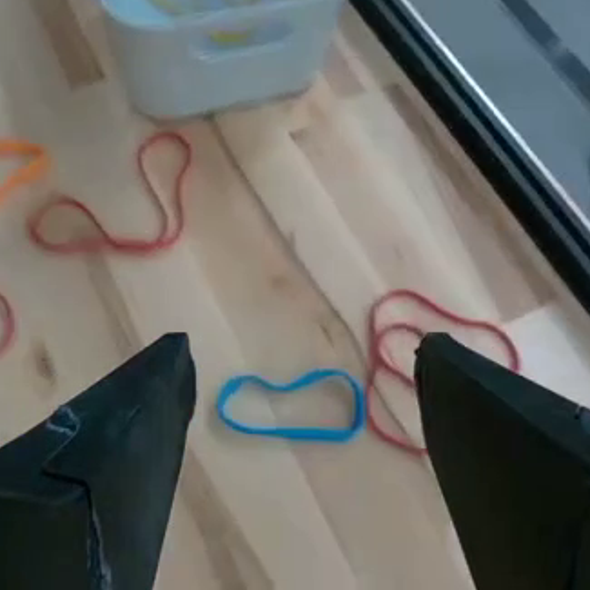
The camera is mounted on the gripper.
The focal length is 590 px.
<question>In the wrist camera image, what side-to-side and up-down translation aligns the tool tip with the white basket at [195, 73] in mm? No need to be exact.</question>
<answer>In the plane at right angles to the fingers, the tool must move to align with the white basket by 45 mm to the left and 39 mm up.</answer>
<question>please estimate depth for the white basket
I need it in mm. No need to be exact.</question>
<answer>The white basket lies at roughly 330 mm from the camera.</answer>
